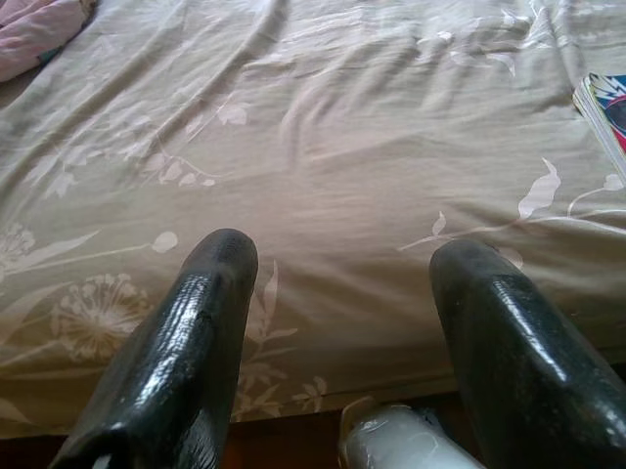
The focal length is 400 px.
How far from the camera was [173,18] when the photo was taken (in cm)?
51.4

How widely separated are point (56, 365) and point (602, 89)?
54.3cm

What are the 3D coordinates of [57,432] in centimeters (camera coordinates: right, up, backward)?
(-24.9, -19.6, -38.7)

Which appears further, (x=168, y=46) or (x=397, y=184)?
(x=168, y=46)

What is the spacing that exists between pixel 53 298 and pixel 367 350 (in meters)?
0.262

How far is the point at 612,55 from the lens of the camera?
0.394 m

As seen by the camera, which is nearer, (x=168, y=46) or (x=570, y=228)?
(x=570, y=228)

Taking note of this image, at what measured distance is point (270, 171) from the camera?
1.183 ft

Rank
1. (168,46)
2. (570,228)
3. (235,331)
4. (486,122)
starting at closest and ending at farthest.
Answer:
(235,331) < (570,228) < (486,122) < (168,46)

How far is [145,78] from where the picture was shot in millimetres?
453

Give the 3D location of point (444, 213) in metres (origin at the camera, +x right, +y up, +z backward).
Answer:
(0.107, 0.016, -0.318)

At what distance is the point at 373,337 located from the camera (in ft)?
1.045

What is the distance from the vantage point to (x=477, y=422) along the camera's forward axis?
0.078m

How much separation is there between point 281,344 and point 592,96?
360 mm

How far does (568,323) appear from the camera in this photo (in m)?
0.063

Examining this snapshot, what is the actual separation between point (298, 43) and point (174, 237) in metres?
0.274

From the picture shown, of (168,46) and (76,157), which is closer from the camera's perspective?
(76,157)

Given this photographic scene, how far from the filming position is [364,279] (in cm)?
30.8

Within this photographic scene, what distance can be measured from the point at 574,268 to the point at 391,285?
0.138m

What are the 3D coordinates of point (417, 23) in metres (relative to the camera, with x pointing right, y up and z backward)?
(0.121, 0.241, -0.451)

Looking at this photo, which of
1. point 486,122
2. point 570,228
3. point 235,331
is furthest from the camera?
point 486,122

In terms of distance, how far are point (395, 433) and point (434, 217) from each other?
0.163m

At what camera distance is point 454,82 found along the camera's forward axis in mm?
394
